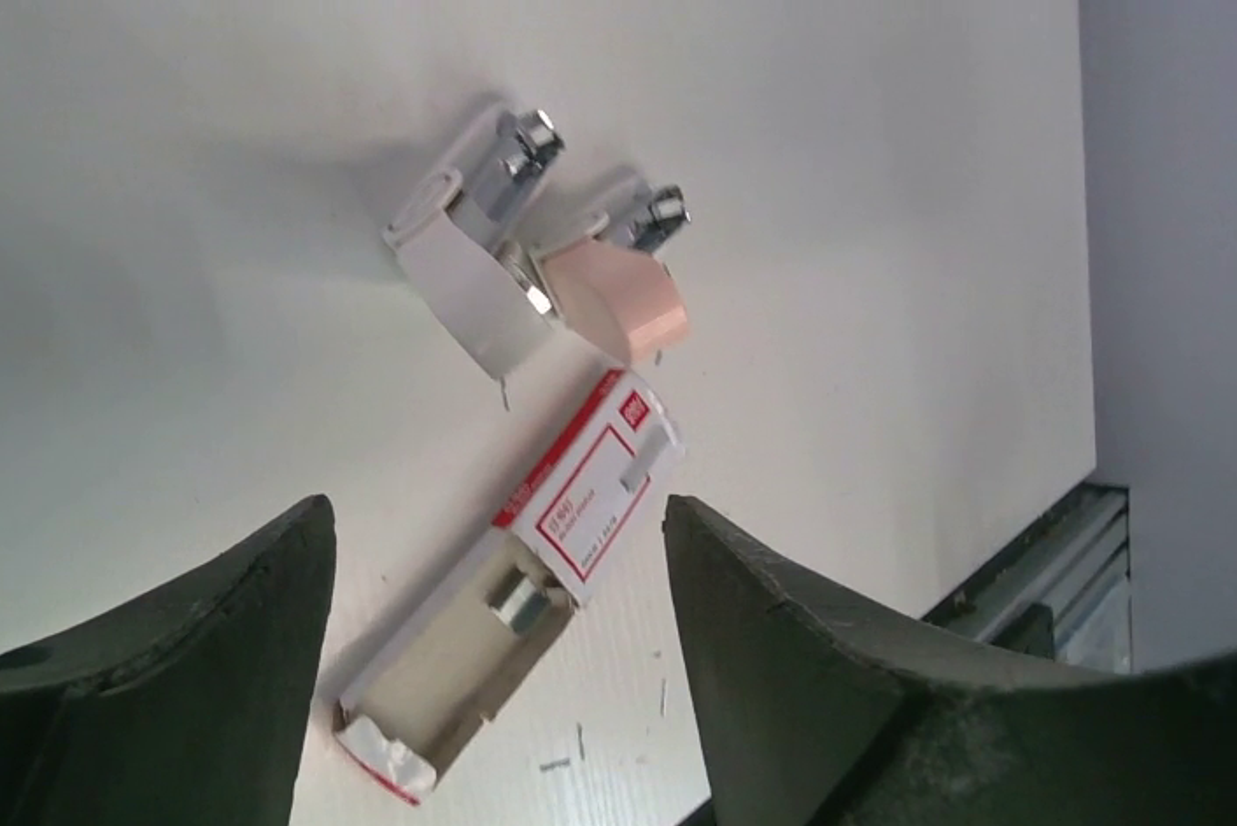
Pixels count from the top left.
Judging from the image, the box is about five inches long.
